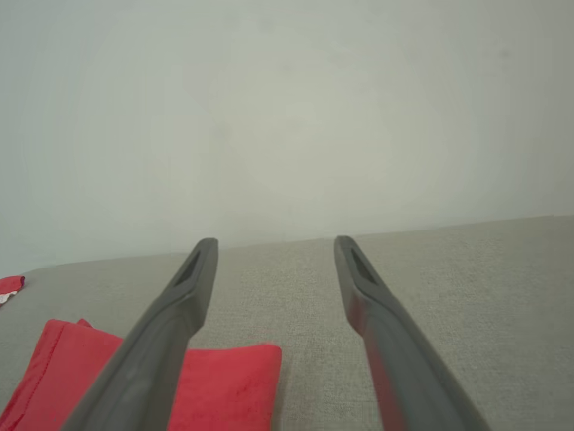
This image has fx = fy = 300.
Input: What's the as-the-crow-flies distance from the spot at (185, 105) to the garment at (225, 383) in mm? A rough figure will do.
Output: ~503 mm.
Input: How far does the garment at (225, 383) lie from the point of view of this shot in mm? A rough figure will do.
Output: ~183 mm.
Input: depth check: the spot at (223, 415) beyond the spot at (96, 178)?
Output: No.
